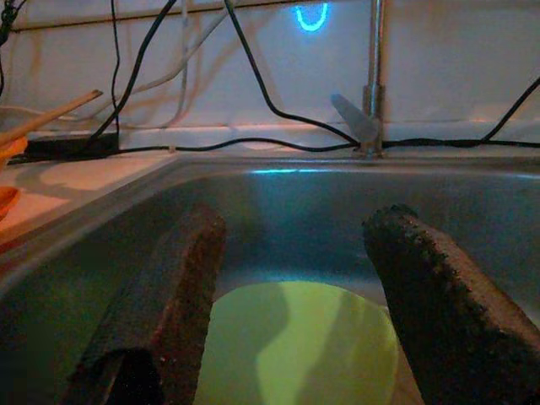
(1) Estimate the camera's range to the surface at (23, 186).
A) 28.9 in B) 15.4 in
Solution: B)
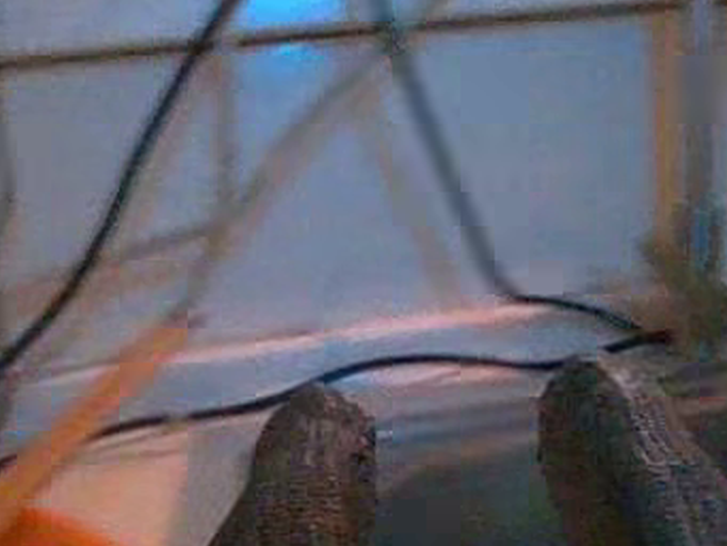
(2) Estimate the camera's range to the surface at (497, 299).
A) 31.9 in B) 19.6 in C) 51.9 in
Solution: B)
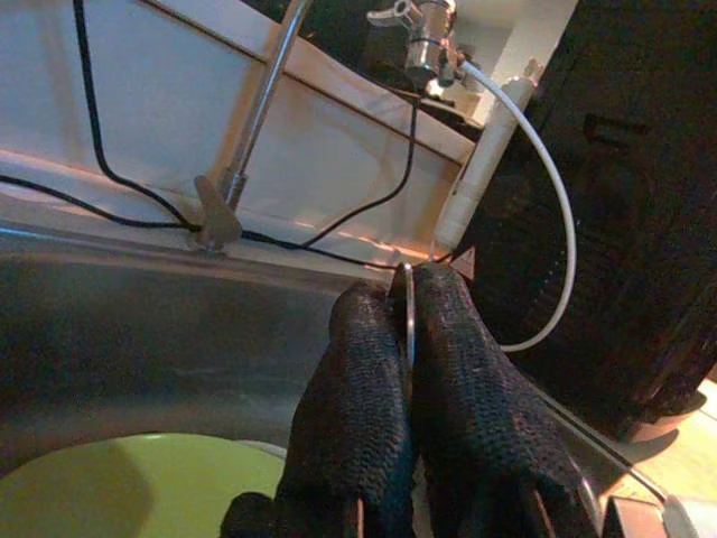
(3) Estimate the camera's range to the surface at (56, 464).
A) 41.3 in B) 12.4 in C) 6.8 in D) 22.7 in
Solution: B)
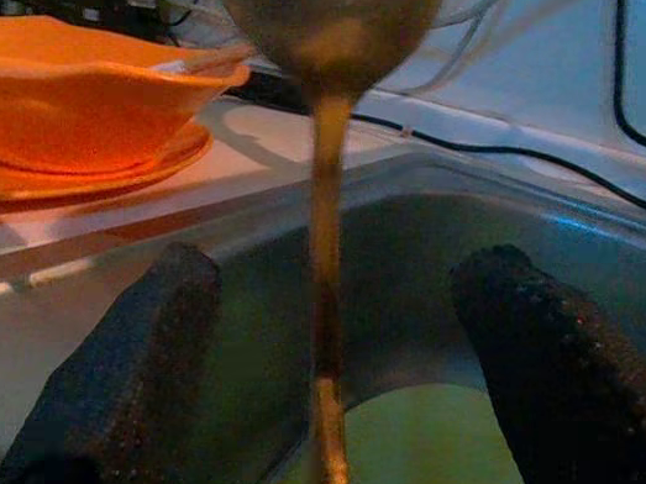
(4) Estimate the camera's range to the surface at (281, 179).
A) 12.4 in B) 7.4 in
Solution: A)
